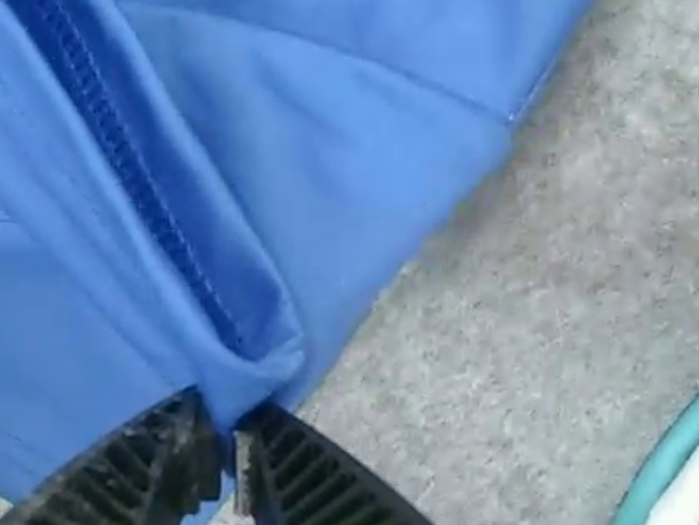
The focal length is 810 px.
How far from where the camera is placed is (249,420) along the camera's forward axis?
12.9 centimetres

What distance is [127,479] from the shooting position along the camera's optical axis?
0.349 ft

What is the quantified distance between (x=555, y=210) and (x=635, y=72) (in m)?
0.04

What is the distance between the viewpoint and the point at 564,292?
211 mm

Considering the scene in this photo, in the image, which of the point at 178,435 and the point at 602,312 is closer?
the point at 178,435

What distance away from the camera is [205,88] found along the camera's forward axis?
0.17 meters

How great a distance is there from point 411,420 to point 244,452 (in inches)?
4.01

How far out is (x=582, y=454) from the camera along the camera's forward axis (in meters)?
0.22

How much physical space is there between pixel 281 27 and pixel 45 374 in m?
0.10

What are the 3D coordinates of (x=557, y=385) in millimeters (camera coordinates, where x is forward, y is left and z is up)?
(218, -54, -32)

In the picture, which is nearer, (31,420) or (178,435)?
(178,435)

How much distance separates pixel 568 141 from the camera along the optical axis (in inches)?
7.89

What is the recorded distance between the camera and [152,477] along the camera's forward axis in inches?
4.20

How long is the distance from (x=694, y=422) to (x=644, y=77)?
8.8 centimetres

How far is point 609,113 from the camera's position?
0.20m

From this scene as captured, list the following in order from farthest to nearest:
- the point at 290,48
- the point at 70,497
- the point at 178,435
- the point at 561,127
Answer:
the point at 561,127 → the point at 290,48 → the point at 178,435 → the point at 70,497

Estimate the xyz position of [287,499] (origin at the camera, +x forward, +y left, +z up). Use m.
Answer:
(0.106, 0.008, -0.032)

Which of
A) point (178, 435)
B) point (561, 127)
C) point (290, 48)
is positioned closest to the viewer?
point (178, 435)

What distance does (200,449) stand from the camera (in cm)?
12.3

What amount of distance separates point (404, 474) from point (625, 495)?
6.0 cm

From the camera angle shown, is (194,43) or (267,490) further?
(194,43)

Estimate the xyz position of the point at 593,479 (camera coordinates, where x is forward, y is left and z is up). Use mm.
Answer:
(227, -66, -60)

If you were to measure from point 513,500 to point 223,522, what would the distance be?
0.267 ft
